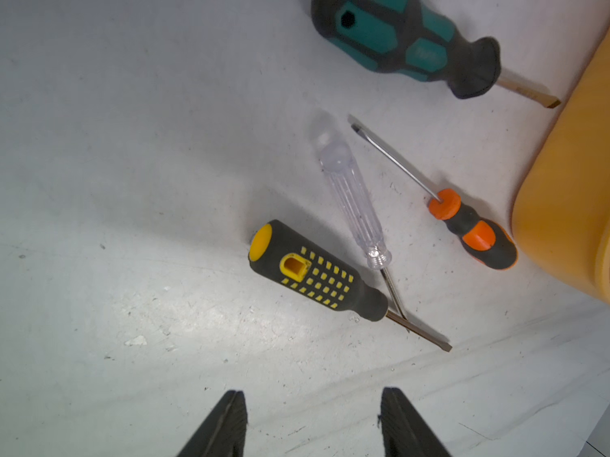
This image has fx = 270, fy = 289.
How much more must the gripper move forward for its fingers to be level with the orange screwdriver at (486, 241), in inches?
3.8
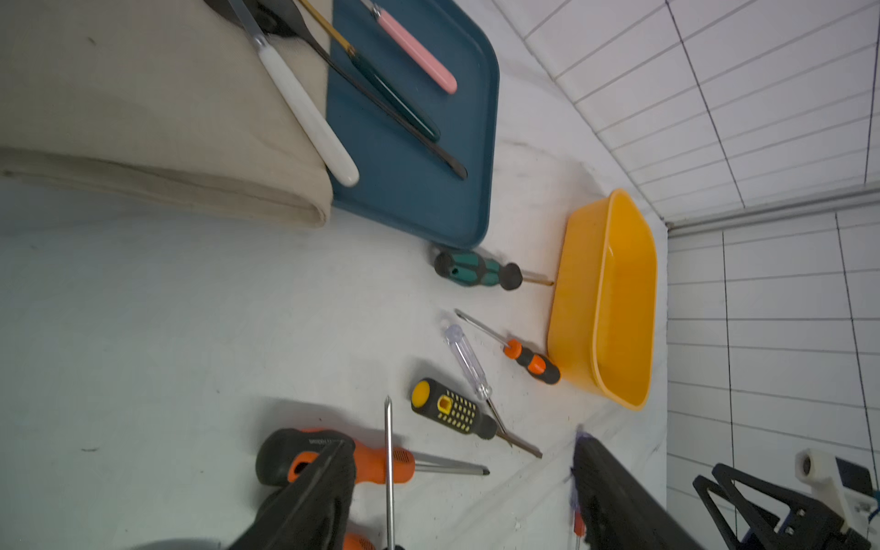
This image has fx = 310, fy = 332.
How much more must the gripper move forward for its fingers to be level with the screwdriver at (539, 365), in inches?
7.5
